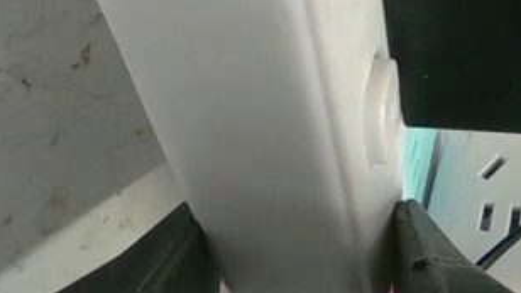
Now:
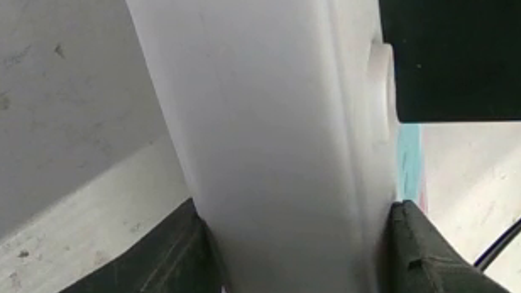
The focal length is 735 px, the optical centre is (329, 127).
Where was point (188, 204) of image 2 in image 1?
on the gripper
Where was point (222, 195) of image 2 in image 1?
moved
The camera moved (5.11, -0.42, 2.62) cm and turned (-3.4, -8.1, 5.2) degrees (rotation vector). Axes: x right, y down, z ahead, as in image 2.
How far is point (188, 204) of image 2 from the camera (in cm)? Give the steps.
Same point in image 1: it moves with the camera, so can't triangulate
Estimated depth ≈ 13.4 cm
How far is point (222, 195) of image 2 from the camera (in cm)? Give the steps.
Same point in image 1: it moved, so can't triangulate
Estimated depth ≈ 11.5 cm
